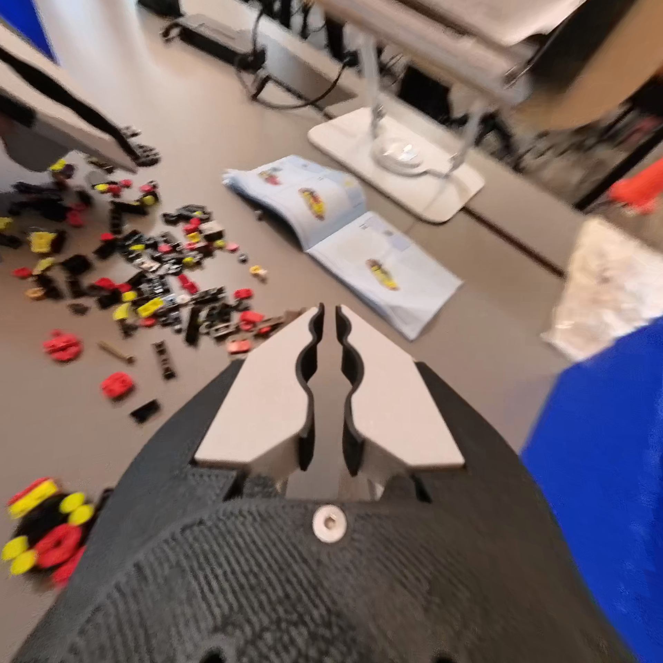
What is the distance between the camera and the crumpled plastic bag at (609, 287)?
Roughly 349 mm.
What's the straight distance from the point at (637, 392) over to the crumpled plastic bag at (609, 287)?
Roughly 280 mm.
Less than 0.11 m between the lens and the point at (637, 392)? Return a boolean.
False
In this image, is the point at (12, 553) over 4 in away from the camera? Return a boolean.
True
